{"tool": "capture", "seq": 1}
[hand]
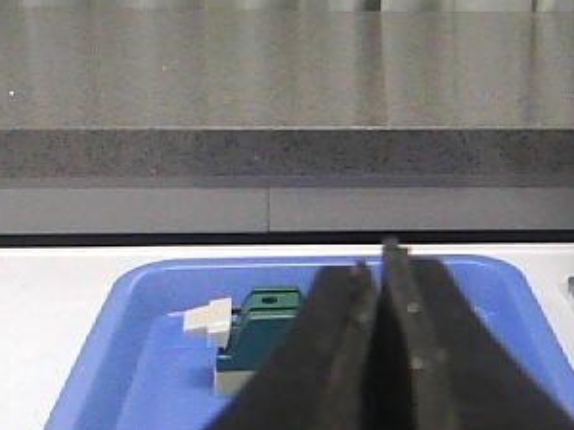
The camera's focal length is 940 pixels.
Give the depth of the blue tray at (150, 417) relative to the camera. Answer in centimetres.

Looks like 52.7 cm.

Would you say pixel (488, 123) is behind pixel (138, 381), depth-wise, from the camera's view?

Yes.

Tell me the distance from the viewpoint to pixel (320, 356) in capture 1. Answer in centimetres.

Somewhere near 9.7 cm.

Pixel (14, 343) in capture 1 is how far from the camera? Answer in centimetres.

The camera is 61.2 cm from pixel (14, 343) in capture 1.

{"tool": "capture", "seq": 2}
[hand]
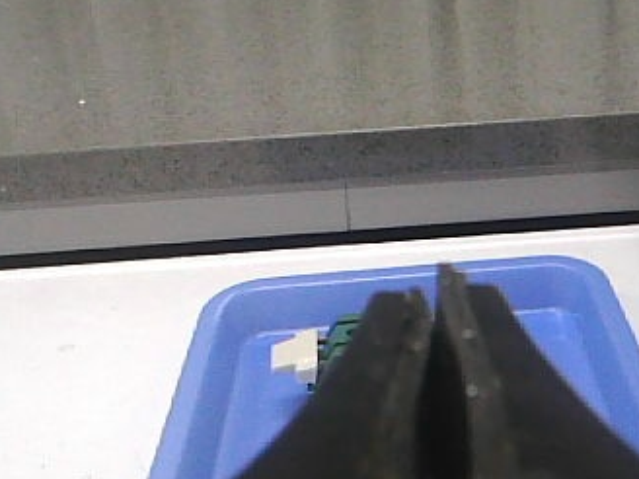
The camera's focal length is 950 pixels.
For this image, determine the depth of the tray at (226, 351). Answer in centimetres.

62.4 cm, roughly.

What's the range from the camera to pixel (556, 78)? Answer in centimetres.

The camera is 78.0 cm from pixel (556, 78).

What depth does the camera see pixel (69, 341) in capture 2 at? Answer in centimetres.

67.7 cm, roughly.

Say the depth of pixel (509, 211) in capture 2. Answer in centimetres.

74.9 cm, roughly.

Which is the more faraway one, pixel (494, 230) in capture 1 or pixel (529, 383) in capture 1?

Probably pixel (494, 230) in capture 1.

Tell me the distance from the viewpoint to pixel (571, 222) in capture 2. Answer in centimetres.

It's 75.0 cm away.

